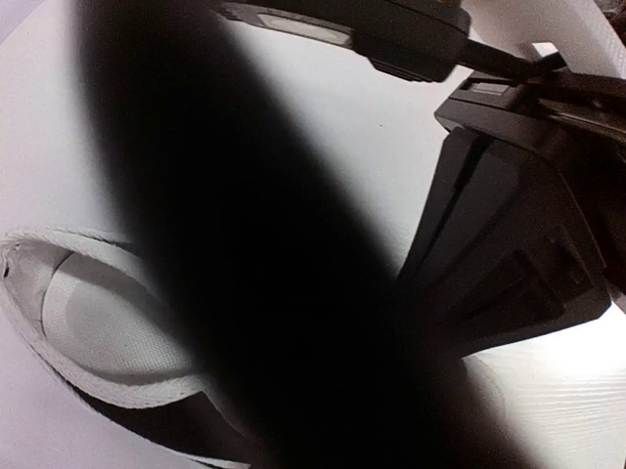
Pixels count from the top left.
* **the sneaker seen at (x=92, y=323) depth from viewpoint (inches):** 4.7
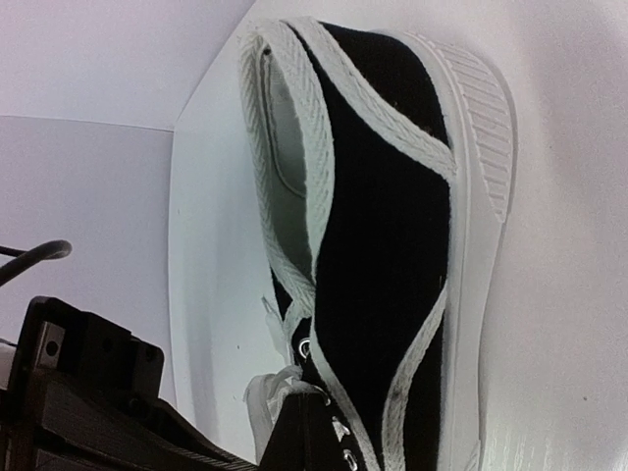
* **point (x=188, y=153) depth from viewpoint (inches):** 19.5
